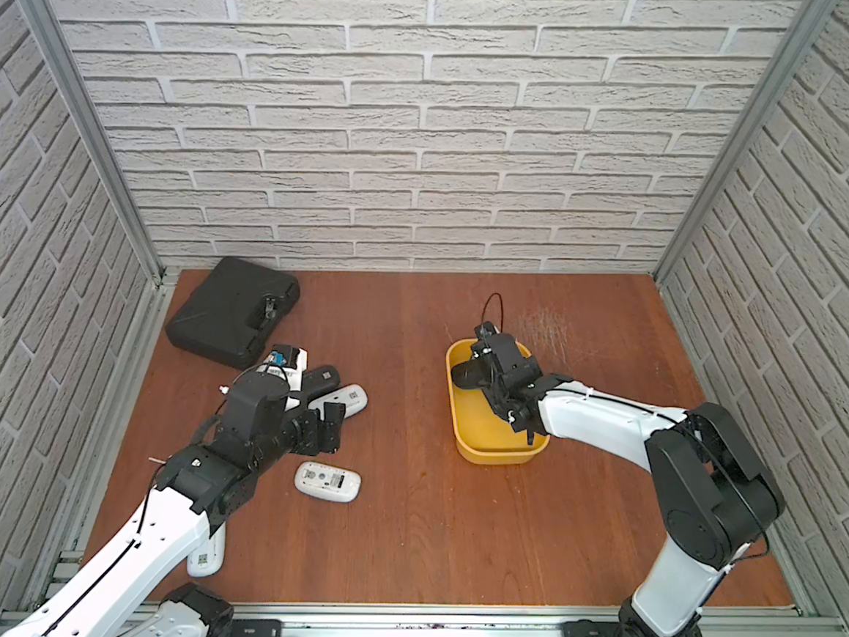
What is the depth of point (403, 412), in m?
1.00
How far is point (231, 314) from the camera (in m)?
1.07
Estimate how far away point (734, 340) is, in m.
1.02
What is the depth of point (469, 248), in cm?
121.7
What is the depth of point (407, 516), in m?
0.88
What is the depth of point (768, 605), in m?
0.81
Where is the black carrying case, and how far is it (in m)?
(227, 318), 1.070 m
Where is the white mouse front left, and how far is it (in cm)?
(207, 559), 81.3 cm
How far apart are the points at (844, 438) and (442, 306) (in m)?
0.70
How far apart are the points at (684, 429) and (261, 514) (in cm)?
64.8
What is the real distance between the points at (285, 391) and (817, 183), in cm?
86.7
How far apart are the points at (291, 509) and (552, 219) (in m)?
0.80
